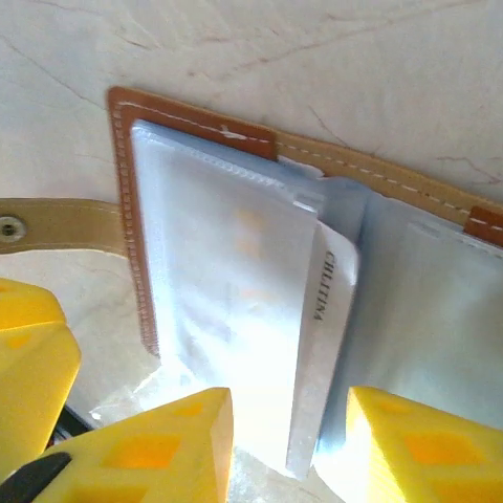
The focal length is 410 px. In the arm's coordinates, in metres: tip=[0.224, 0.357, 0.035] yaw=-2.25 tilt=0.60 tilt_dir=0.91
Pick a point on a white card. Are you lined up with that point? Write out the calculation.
White card: at (331, 299)
Where the gripper would land, going straight down: (315, 377)
Offset right in the picture: about 0.004 m
Offset up in the picture: about 0.024 m
Picture right, in the arm's axes = (cos(yaw), sin(yaw)) = (cos(-2.25), sin(-2.25)) = (-0.628, -0.778)
Picture up, in the arm's axes = (-sin(yaw), cos(yaw)) = (0.778, -0.628)
Move = offset right * picture right + offset up * picture up = 0.004 * (-0.628, -0.778) + 0.024 * (0.778, -0.628) = (0.016, -0.018) m
New position = tip + move = (0.224, 0.357) + (0.016, -0.018) = (0.240, 0.339) m
Distance to move = sqrt(0.016^2 + (-0.018)^2) = 0.024 m
Lined up (within 0.02 m)? 0.024 >= 0.02, so no
